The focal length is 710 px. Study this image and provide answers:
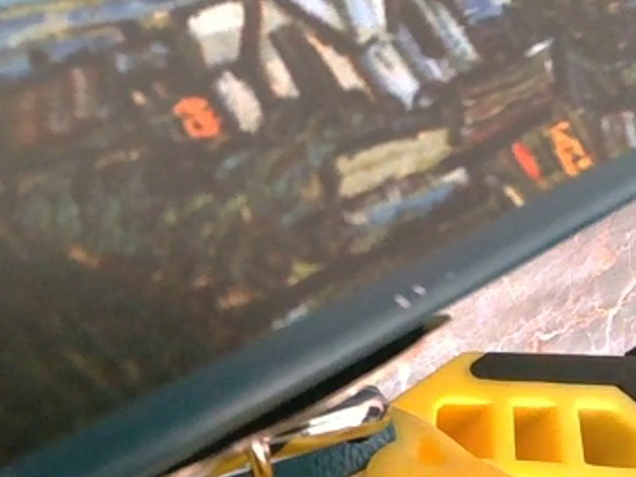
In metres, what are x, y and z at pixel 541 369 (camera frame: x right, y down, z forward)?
(0.041, 0.024, 0.138)

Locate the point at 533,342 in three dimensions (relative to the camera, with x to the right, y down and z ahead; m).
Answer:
(0.082, 0.040, 0.283)

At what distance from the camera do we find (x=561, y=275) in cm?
28.4

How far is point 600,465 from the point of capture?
13.3 cm

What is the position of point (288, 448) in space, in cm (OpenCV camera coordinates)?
(-0.3, 2.1, 7.2)

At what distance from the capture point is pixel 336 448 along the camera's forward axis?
0.248 feet

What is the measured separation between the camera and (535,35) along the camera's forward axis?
8.7 cm

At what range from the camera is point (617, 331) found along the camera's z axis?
0.32 m

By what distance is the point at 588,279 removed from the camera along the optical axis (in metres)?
0.29

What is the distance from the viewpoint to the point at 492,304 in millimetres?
263

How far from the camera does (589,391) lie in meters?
0.13

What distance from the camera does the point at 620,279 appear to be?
0.31 meters
